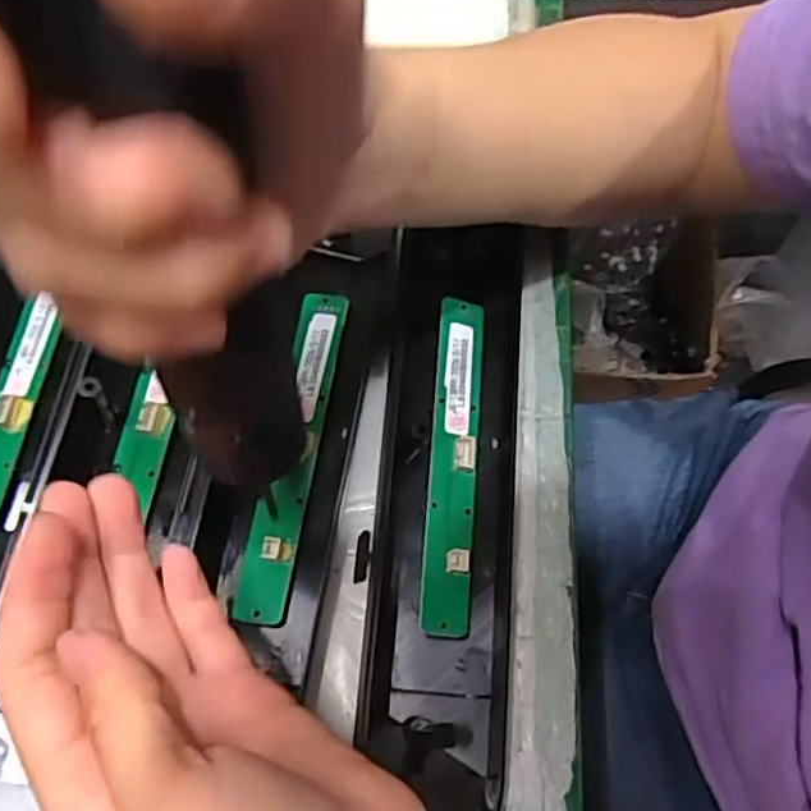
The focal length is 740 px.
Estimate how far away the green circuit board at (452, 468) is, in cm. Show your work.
Edge pixels: (458, 301), (443, 638)
True span ≈ 13.1 cm
Span in the image = √((458 − 443)² + (638 − 301)²) = 337 px
Distance from the camera = focal length × true span / span in the image = 740 × 13.1 / 337 = 28.8 cm
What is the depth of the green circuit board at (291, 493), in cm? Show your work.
Edge pixels: (320, 295), (253, 626)
True span ≈ 13.3 cm
Span in the image = √((320 − 253)² + (626 − 295)²) = 338 px
Distance from the camera = focal length × true span / span in the image = 740 × 13.3 / 338 = 29.1 cm
